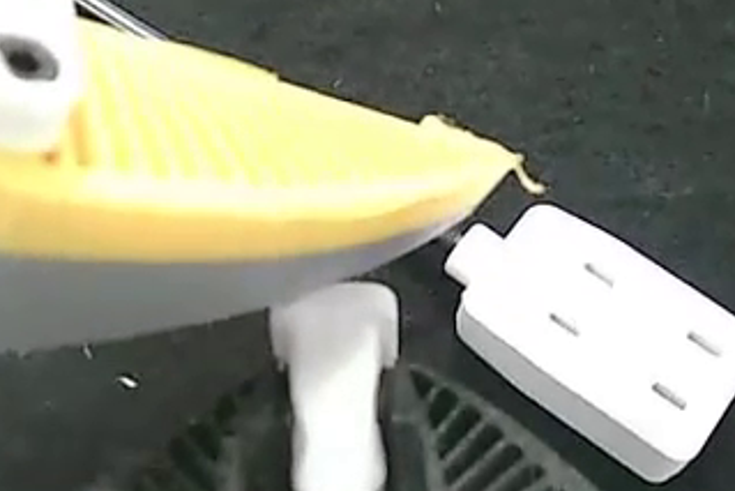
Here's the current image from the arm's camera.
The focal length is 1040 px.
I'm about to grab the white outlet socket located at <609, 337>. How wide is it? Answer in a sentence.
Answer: The span of the white outlet socket located at <609, 337> from edge to edge is 3.3 cm.
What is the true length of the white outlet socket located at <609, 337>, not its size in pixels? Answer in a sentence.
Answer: The longest side of the white outlet socket located at <609, 337> is approximately 5.7 cm.
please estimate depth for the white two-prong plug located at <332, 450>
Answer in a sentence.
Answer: From where the picture was taken, the white two-prong plug located at <332, 450> is about 11.5 cm away.
